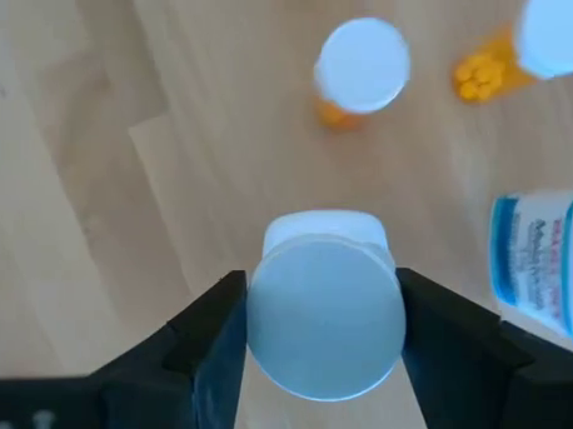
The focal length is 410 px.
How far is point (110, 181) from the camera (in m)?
0.22
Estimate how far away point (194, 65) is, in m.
0.17
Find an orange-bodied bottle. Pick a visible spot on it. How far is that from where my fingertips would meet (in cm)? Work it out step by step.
Where the fingertips would meet: at (319, 293), depth ~ 10.9 cm
Orange-bodied bottle: at (363, 60), depth ~ 11.1 cm
Ahead = object depth - fingertip depth = 11.1 - 10.9 = 0.2 cm
Right of the fingertips ~ 1.2 cm
Down from the fingertips ~ -6.3 cm
Straight-line distance = sqrt(ahead**2 + right**2 + down**2) = sqrt(0.2**2 + 1.2**2 + (-6.3)**2) = 6.4 cm
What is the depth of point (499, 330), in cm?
7.2
